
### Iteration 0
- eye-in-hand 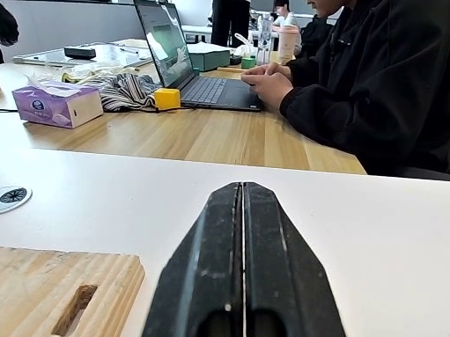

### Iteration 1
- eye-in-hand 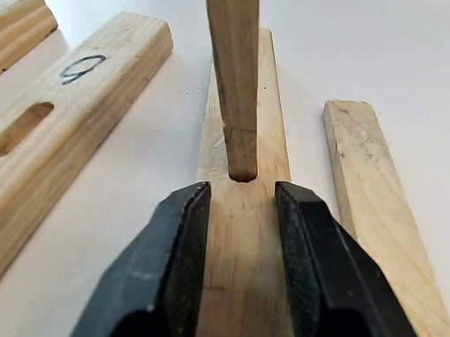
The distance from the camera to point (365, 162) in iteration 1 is 12 cm.
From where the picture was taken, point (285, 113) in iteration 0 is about 61 cm away.
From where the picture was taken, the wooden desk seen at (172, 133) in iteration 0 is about 55 cm away.
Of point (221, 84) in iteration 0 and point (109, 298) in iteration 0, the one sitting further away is point (221, 84) in iteration 0.
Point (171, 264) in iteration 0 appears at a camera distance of 6 cm.
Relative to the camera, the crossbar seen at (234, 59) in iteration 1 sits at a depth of 7 cm.
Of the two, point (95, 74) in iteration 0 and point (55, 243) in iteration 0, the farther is point (95, 74) in iteration 0.
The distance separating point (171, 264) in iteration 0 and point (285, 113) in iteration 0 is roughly 59 cm.
